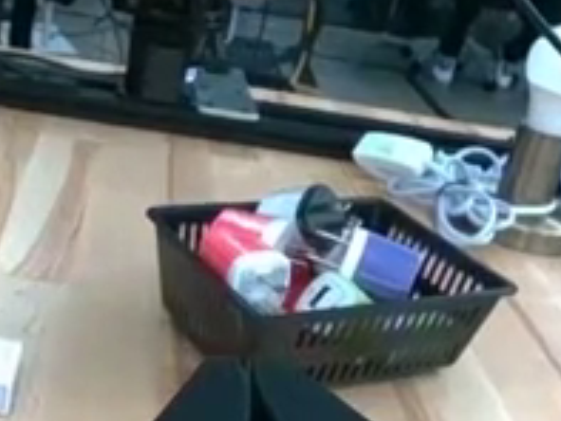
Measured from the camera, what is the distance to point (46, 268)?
19.48 inches

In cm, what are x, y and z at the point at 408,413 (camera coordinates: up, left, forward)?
(-9.6, -5.9, 44.1)

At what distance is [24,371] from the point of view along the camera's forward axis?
401mm

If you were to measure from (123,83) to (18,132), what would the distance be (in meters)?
0.111

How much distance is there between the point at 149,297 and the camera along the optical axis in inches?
19.39

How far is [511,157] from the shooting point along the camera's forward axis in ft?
2.292

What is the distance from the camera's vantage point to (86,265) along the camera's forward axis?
0.509 metres

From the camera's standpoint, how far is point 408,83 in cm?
435.7

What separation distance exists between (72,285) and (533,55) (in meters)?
0.373

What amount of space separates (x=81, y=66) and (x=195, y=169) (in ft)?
0.638

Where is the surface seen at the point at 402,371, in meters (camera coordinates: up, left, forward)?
(-0.077, -0.057, 0.446)

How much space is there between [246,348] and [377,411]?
7.7 centimetres

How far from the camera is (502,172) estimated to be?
719 mm

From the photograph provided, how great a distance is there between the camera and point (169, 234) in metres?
0.447

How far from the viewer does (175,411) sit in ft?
0.287

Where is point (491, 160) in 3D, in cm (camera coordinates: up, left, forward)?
(3.8, -16.4, 76.0)
